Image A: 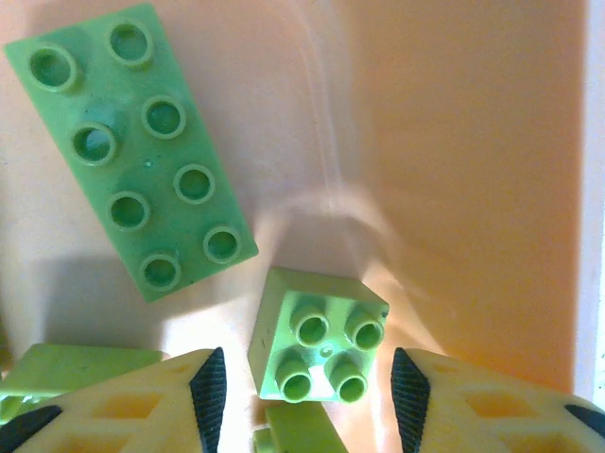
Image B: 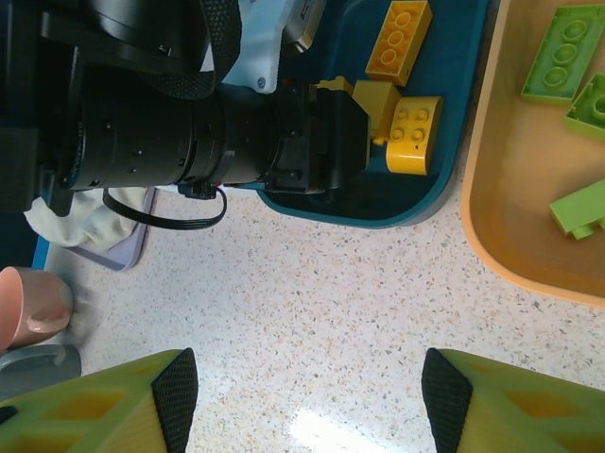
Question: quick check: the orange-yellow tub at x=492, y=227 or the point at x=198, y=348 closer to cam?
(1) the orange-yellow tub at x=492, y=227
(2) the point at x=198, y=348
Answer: (1)

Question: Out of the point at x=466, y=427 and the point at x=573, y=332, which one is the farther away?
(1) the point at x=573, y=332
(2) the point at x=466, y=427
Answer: (1)

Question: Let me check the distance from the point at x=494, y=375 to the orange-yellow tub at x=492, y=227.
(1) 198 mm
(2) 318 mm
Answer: (1)

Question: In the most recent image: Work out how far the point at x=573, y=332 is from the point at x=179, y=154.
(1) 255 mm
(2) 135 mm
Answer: (1)

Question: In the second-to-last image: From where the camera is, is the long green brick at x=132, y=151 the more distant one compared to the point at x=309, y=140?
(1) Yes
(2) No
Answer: (2)

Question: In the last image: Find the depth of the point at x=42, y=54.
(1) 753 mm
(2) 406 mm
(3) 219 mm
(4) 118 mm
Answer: (4)

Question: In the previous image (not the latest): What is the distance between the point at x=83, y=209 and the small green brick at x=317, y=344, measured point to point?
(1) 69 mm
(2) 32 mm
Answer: (1)

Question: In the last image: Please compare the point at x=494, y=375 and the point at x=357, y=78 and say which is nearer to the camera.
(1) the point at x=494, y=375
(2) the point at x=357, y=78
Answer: (1)

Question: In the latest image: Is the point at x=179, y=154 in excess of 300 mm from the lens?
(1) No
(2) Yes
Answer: (1)

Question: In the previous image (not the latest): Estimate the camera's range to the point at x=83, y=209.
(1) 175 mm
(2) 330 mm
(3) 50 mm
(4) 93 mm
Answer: (4)

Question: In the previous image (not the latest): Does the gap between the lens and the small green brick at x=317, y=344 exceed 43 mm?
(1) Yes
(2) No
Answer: (1)

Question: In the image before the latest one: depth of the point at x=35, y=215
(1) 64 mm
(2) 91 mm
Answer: (2)

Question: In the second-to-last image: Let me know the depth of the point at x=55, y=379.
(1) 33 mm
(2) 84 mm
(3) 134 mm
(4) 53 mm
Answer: (2)

